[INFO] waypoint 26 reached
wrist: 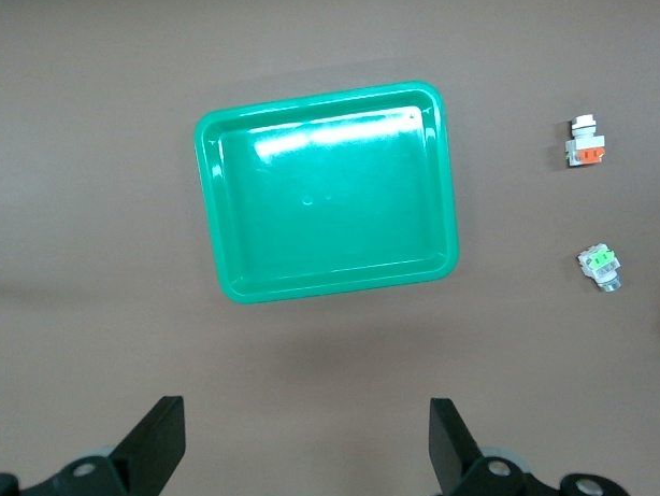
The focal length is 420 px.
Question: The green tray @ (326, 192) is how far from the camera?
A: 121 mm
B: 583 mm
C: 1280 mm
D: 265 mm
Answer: B

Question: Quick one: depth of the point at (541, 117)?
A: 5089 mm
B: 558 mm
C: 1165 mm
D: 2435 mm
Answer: B

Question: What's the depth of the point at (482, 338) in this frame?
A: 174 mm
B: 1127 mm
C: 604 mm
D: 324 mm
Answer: C

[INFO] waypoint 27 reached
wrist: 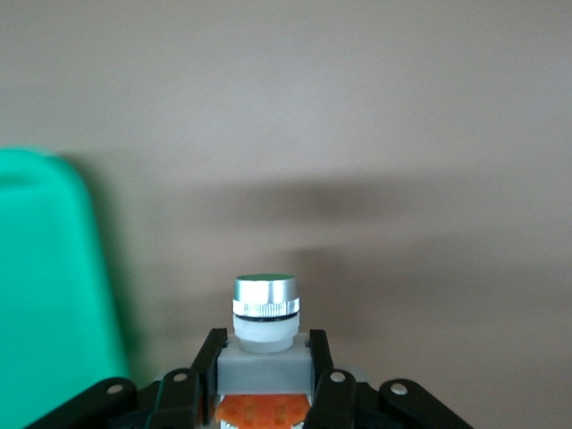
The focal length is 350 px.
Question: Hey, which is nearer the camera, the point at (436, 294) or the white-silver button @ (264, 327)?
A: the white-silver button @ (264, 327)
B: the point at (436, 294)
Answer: A

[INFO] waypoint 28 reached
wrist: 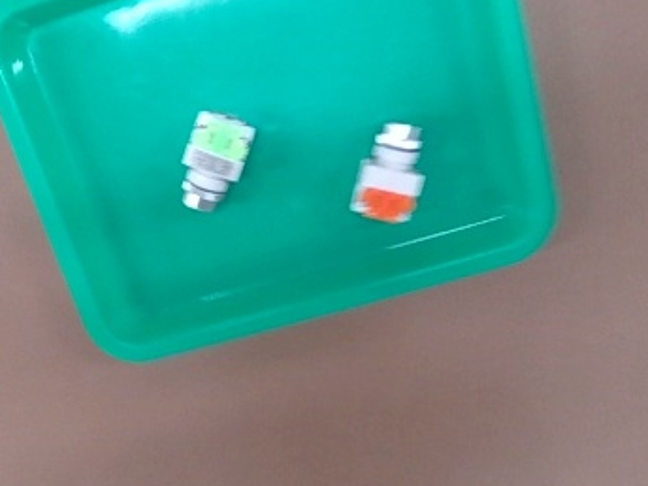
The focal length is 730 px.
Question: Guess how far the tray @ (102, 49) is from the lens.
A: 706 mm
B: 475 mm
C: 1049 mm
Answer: B

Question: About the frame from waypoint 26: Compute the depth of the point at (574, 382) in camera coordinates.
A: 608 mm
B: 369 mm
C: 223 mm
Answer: A

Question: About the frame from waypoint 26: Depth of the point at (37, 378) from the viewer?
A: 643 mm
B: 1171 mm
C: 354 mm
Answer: A

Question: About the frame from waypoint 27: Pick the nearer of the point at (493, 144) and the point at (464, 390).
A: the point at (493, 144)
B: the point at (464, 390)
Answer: A

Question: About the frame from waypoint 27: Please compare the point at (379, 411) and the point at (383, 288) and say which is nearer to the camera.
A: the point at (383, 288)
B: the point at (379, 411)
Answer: B

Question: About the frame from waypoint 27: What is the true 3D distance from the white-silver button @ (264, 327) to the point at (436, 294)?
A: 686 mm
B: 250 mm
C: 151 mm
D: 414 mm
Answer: C

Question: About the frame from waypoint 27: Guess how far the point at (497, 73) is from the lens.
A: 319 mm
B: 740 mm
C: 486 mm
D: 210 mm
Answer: D

